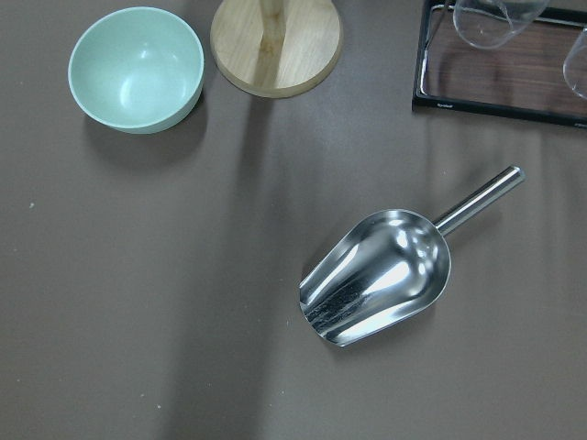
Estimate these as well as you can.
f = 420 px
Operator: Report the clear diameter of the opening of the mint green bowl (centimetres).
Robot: 12.8
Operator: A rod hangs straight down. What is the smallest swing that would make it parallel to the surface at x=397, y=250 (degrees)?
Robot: 72
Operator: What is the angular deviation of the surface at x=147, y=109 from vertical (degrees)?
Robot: 85
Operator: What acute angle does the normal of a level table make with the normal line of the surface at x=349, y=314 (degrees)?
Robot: 12
